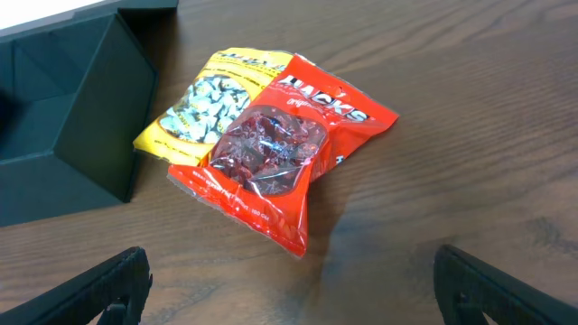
- forward distance from the gripper tips along the gripper's axis to the yellow pack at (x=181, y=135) (cm): 16.9
- lateral correction for the yellow pack (cm; positive means right): -9.2
